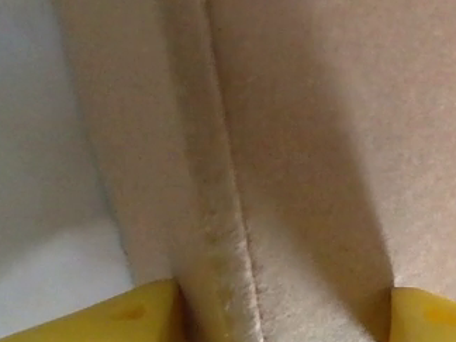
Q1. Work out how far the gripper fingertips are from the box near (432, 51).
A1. about 5.0 cm

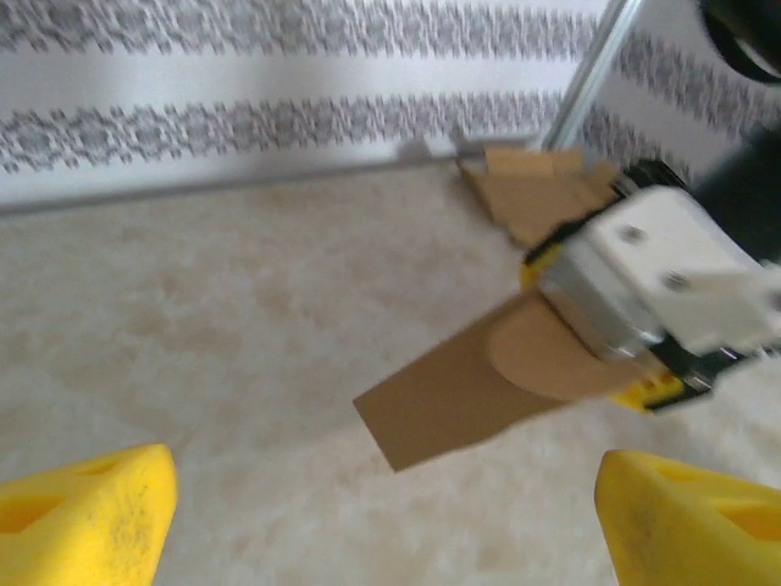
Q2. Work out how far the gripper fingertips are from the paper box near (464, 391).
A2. about 13.9 cm

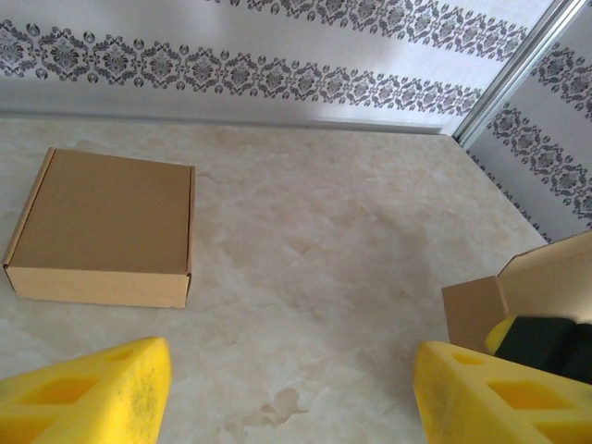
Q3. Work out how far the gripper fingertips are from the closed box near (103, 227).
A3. about 30.8 cm

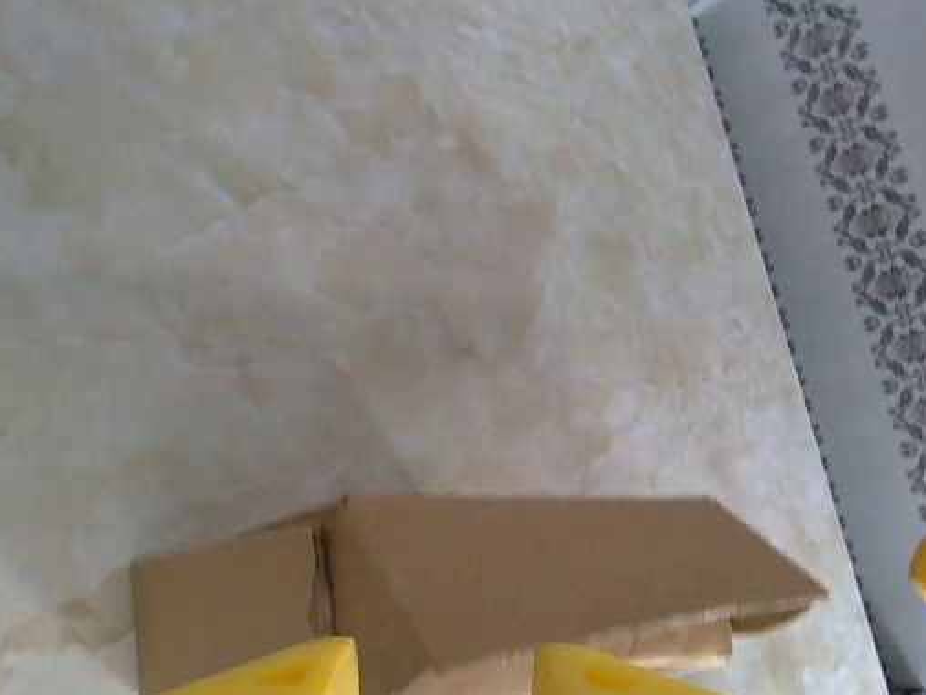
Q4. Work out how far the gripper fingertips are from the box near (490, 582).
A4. about 6.7 cm

